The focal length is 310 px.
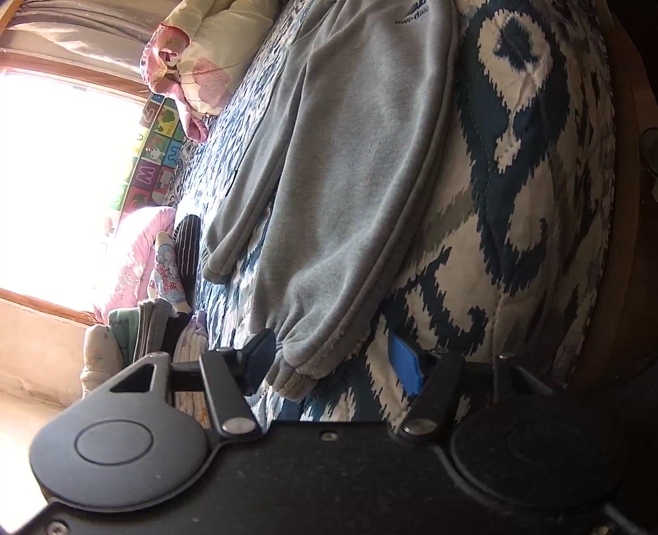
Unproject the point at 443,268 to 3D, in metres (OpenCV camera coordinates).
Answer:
(0.058, 0.002, 0.150)

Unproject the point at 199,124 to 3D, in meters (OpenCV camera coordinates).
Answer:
(-0.594, -0.638, 1.191)

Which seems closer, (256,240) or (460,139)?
(460,139)

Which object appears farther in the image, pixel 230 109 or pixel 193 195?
pixel 193 195

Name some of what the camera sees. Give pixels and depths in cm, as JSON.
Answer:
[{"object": "blue-and-white patterned quilt", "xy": [527, 173], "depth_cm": 13.1}]

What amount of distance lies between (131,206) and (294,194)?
5.821ft

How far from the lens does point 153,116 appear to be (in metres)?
1.463

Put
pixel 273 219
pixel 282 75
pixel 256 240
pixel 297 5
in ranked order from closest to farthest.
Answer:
1. pixel 273 219
2. pixel 256 240
3. pixel 282 75
4. pixel 297 5

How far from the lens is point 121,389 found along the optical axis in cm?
7.1

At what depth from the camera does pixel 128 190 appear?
4.936ft

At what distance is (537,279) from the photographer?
0.136 metres

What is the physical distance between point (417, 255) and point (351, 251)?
0.120 feet

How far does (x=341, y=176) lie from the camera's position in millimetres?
214

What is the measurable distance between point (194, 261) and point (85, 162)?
5.377ft

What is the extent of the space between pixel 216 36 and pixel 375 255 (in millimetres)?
1045

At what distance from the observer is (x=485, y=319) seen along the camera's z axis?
0.448 ft

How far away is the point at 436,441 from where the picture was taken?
2.18 inches

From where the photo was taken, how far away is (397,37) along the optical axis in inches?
7.55
